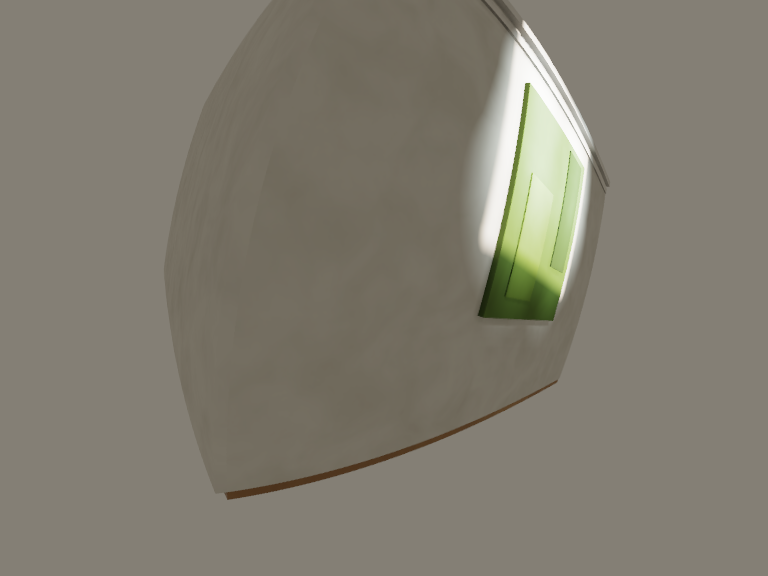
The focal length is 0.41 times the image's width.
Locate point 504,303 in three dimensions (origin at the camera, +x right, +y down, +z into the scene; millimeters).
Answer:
(744, 96, 1861)

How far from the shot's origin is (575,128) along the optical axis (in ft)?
7.286

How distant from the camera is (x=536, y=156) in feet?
5.744

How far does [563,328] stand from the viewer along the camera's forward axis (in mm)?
3128

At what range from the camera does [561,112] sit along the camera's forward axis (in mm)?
2012

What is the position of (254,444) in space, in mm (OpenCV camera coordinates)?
(-481, 581, 1012)

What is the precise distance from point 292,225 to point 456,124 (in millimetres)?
886

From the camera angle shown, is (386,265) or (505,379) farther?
(505,379)

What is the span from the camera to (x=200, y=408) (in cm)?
107.3

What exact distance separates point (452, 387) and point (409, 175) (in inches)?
48.50

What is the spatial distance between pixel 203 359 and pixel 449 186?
1.238 meters

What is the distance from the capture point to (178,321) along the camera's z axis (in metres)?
1.771

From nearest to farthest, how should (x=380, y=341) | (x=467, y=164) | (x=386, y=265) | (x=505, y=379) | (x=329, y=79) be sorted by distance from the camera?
(x=329, y=79)
(x=386, y=265)
(x=380, y=341)
(x=467, y=164)
(x=505, y=379)

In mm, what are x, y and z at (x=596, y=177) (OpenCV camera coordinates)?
(2469, -1284, 2958)

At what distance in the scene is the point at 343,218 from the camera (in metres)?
1.040

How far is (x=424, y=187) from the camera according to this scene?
1243 mm

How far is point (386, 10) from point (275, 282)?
110.3cm

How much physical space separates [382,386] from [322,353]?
0.393 meters

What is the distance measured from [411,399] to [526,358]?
4.797 ft

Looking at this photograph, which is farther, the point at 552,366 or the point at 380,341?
the point at 552,366

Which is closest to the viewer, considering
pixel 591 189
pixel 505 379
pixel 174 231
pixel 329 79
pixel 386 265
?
pixel 329 79

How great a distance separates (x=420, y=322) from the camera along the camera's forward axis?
1434 mm

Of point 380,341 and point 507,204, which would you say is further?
point 507,204
